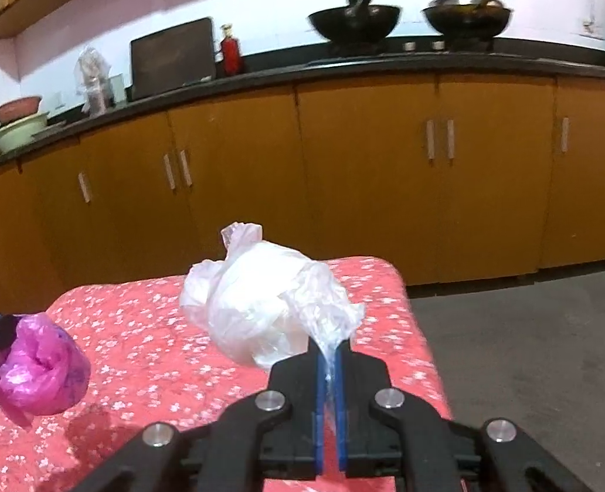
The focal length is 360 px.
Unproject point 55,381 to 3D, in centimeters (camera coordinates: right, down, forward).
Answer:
(-13.8, 7.5, 15.5)

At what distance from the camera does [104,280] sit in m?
1.285

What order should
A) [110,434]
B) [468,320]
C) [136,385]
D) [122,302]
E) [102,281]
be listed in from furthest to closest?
1. [102,281]
2. [468,320]
3. [122,302]
4. [136,385]
5. [110,434]

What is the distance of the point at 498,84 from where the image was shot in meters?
0.817

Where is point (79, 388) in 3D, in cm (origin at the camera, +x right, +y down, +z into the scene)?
(-13.7, 8.6, 17.6)

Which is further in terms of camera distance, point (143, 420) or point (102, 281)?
point (102, 281)

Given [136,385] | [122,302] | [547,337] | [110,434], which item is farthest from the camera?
[547,337]

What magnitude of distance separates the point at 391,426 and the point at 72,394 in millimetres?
190

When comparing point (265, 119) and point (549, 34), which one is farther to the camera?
point (549, 34)

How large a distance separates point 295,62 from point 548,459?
1.526 meters

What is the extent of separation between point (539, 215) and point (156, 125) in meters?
1.231

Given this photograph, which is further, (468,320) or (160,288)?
(468,320)

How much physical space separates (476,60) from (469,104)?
0.129 metres

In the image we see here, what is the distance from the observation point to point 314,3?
1.239m

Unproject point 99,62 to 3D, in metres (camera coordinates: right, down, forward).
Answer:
(-0.894, -0.783, 1.234)

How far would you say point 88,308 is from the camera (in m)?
0.476

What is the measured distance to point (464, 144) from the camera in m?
0.913

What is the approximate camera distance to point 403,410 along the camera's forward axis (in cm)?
7.6

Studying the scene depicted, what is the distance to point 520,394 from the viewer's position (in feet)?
2.456

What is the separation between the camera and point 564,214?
0.960m

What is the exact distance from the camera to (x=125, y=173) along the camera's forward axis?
3.490 ft

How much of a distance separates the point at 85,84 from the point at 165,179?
2.485 feet

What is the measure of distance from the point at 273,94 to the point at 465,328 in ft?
2.932
